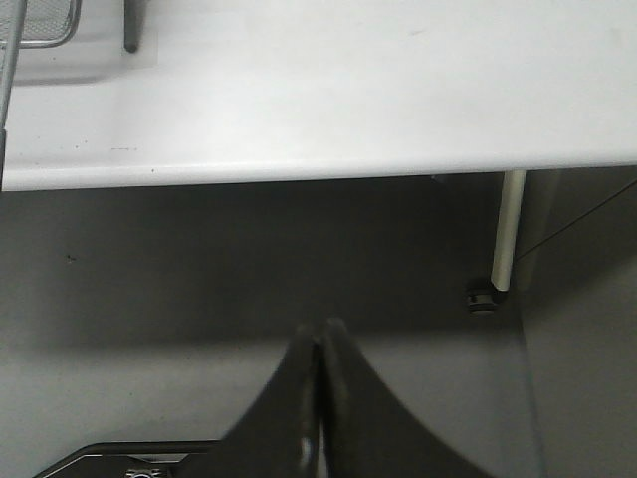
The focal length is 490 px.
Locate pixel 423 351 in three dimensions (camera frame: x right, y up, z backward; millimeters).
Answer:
(242, -277, -1103)

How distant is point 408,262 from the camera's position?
45.85 inches

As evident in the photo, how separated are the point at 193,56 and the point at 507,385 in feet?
3.182

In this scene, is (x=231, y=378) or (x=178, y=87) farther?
(x=231, y=378)

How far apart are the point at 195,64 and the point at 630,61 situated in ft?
1.215

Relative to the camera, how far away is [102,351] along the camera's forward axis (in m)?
1.129

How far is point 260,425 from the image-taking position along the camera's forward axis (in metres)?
0.072

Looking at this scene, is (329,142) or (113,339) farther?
(113,339)

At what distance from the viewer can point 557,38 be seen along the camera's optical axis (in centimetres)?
42.7

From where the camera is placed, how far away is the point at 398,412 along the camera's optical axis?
75 millimetres

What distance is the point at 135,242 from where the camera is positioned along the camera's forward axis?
120.0 centimetres

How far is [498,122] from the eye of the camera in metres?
0.401

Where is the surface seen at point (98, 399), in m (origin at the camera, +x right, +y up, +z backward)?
(-0.481, -0.381, -1.093)

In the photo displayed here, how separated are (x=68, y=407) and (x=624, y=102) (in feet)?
3.820

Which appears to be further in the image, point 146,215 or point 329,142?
point 146,215

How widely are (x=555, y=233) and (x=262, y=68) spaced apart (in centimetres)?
61.6

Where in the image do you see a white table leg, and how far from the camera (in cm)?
(509, 228), 93.6 cm

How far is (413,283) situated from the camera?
3.771ft
